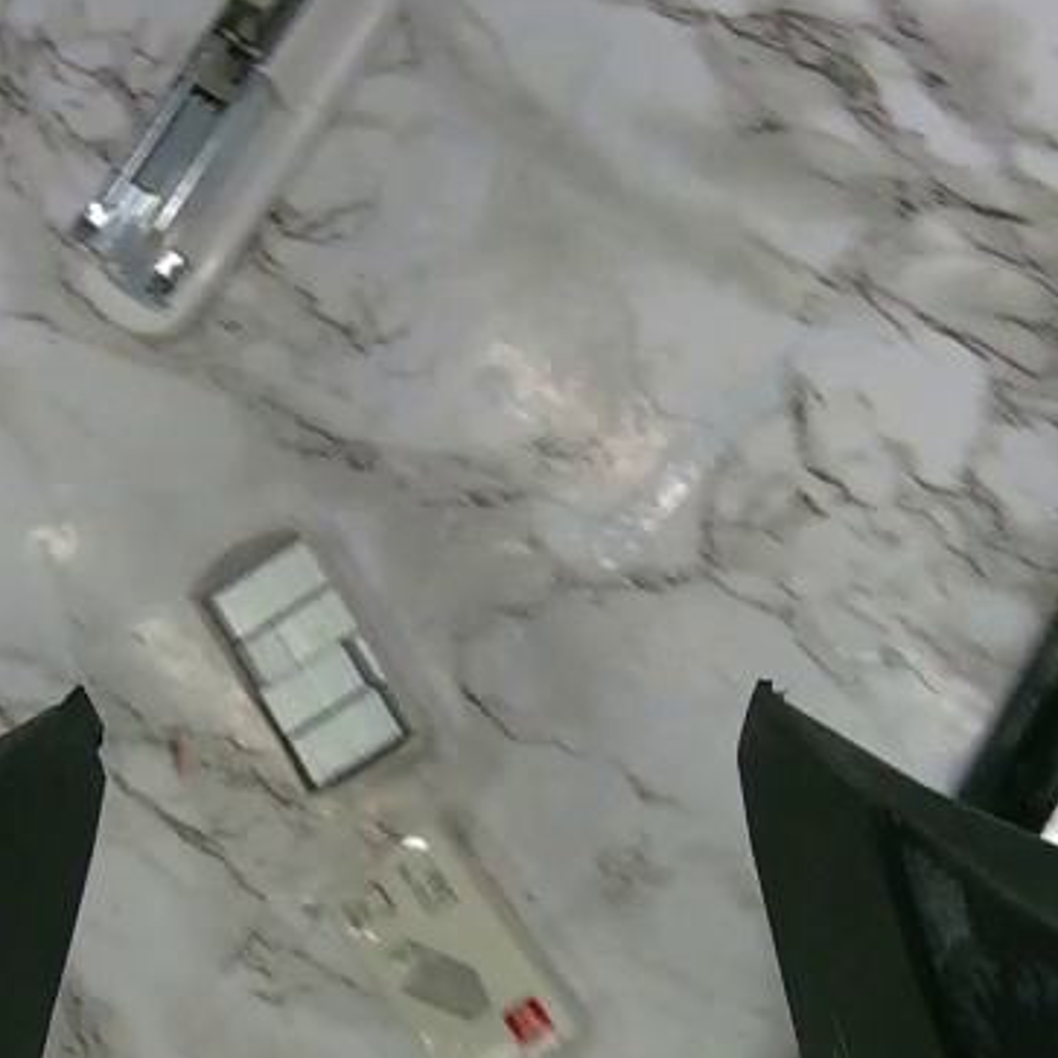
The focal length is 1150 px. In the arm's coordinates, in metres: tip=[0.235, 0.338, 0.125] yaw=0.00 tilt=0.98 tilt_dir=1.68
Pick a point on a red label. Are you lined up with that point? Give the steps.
Red label: pixel (526, 1015)
Spot straight below the gripper: (516, 718)
Gap right in the picture ≈ 0.003 m
Gap up in the picture ≈ -0.061 m
Picture right, in the arm's axes = (cos(yaw), sin(yaw)) = (cos(0.00), sin(0.00)) = (1.000, 0.000)
Picture up, in the arm's axes = (-sin(yaw), cos(yaw)) = (0.000, 1.000)
Move = gap right × picture right + gap up × picture up = 0.003 × (1.000, 0.000) + (-0.061) × (0.000, 1.000) = (0.003, -0.061) m
New position = tip + move = (0.235, 0.338) + (0.003, -0.061) = (0.238, 0.277) m
Length of the move = √(0.003² + (-0.061)²) = 0.061 m
Lined up (within 0.02 m)? 0.061 ≥ 0.02, so no
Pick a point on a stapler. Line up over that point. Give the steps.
Stapler: pixel (313, 1)
Spot straight below the gripper: (516, 718)
Gap right in the picture ≈ -0.037 m
Gap up in the picture ≈ 0.152 m
Picture right, in the arm's axes = (cos(yaw), sin(yaw)) = (cos(0.00), sin(0.00)) = (1.000, 0.000)
Picture up, in the arm's axes = (-sin(yaw), cos(yaw)) = (0.000, 1.000)
Move = gap right × picture right + gap up × picture up = -0.037 × (1.000, 0.000) + 0.152 × (0.000, 1.000) = (-0.037, 0.152) m
New position = tip + move = (0.235, 0.338) + (-0.037, 0.152) = (0.198, 0.490) m
Length of the move = √((-0.037)² + 0.152²) = 0.156 m
Lined up before the move (within 0.02 m)? 0.156 ≥ 0.02, so no
